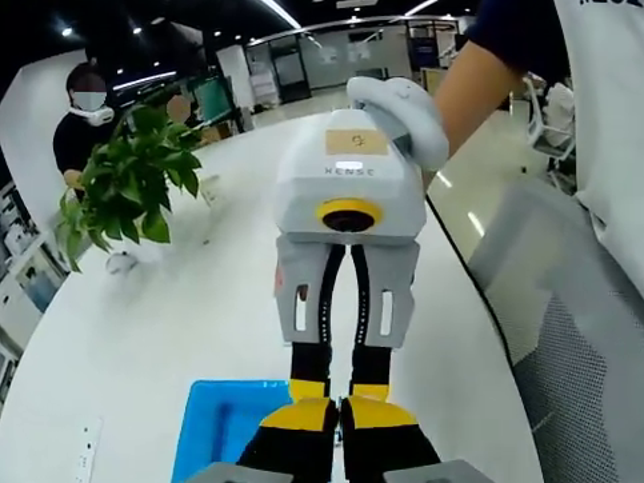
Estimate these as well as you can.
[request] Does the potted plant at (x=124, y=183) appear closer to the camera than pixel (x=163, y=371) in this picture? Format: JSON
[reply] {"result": false}
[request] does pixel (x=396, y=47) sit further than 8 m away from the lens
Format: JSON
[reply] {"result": false}
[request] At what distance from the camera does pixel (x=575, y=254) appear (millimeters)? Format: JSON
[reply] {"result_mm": 217}
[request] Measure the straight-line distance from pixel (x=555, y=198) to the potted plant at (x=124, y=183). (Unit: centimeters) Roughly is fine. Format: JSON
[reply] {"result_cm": 64}
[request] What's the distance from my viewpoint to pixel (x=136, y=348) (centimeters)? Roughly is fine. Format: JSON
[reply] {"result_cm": 38}
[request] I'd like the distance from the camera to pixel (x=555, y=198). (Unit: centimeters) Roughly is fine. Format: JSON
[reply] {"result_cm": 24}
